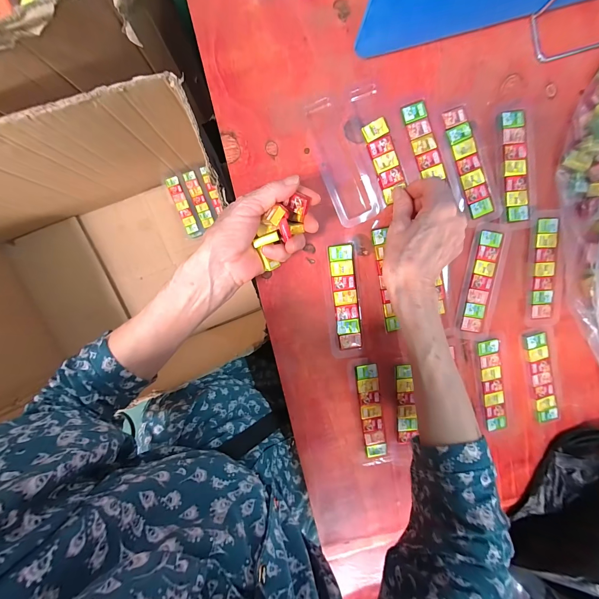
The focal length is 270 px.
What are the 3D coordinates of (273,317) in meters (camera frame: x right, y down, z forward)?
(-0.030, 0.021, 0.316)

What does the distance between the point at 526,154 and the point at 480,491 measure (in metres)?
0.348

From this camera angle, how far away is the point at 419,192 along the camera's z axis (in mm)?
278

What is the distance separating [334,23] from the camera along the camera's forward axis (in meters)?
0.284

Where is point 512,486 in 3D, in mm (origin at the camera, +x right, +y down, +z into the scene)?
(291, 255, 371)

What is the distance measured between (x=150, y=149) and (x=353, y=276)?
0.443 meters

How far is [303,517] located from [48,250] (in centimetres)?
76.8

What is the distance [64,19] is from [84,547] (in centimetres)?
49.1

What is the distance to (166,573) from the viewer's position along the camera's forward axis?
5.61 inches

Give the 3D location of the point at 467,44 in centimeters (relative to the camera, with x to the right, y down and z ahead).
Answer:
(18.2, -27.7, 29.6)

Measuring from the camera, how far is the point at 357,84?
29.2 centimetres

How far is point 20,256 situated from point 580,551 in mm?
1086

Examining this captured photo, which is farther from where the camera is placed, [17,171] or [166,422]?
[17,171]

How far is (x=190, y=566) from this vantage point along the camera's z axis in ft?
0.506

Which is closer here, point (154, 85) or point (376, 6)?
point (376, 6)

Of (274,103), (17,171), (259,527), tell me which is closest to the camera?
(259,527)

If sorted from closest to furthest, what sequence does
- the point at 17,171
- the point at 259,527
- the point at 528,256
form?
the point at 259,527, the point at 528,256, the point at 17,171

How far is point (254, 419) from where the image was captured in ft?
1.174

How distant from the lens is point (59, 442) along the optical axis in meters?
0.199

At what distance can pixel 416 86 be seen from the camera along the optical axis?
0.299 metres

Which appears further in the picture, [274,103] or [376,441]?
[376,441]

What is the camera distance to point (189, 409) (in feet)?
1.125

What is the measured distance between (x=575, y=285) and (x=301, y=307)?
330mm
